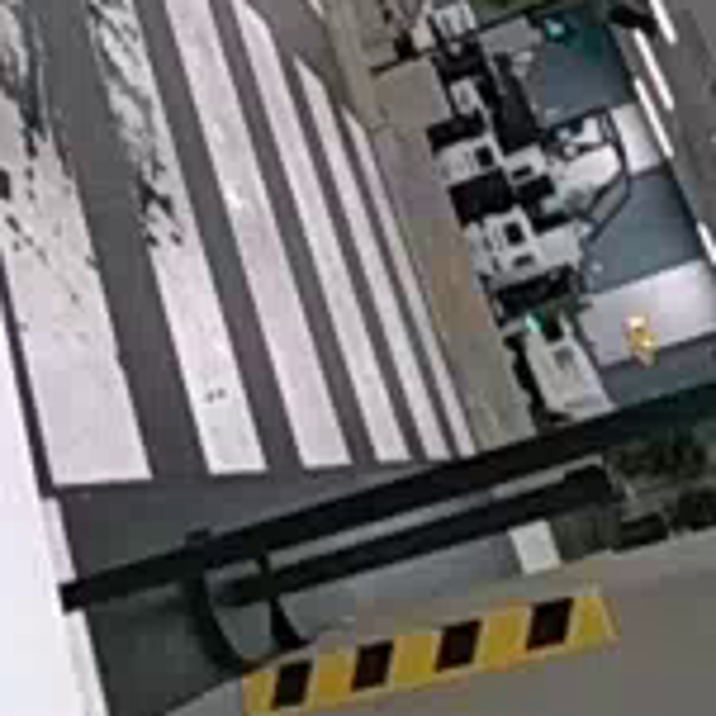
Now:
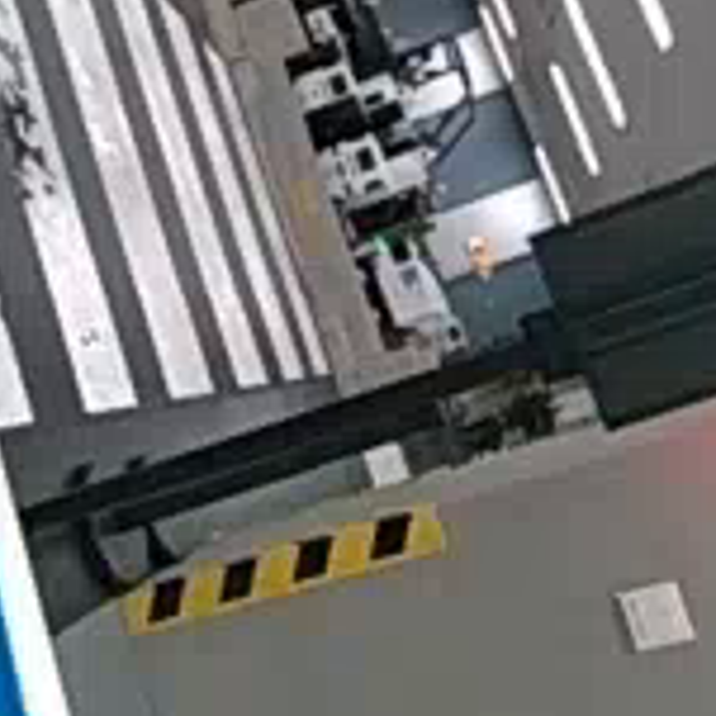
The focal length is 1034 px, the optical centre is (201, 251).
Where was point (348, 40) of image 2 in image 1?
[494, 112]
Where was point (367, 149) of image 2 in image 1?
[515, 223]
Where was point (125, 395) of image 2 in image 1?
[253, 458]
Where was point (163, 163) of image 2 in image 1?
[300, 225]
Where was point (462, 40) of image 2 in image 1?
[616, 113]
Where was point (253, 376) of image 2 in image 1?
[393, 450]
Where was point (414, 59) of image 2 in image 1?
[565, 132]
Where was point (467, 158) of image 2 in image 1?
[623, 236]
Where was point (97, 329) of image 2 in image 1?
[223, 386]
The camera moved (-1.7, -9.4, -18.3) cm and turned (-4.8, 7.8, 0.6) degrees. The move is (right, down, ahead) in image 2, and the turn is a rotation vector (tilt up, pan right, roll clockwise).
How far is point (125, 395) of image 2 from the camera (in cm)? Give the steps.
Match in image 1: (253, 458)
Lens distortion: small
Without the rotation = (253, 458) rotated by (4.8, -7.8, -0.6) degrees = (114, 370)
Disparity in y = 370 - 395 = -25 px
Pixels from centre = 370 - 251 = 119 px
Depth = (focal length × move down - pixels from centre × move ahead) / disparity = (1034 × (-9.4) - 119 × (-18.3)) / (-25) = (-9719.6 - (-2177.7)) / (-25) = -7541.9 / (-25) = 301.7 cm
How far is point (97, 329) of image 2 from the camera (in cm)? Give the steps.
Match in image 1: (223, 386)
Lens distortion: small
Without the rotation = (223, 386) rotated by (4.8, -7.8, -0.6) degrees = (83, 300)
Disparity in y = 300 - 329 = -29 px
Pixels from centre = 300 - 251 = 49 px
Depth = (focal length × move down - pixels from centre × move ahead) / disparity = (1034 × (-9.4) - 49 × (-18.3)) / (-29) = (-9719.6 - (-896.7)) / (-29) = -8822.9 / (-29) = 304.2 cm
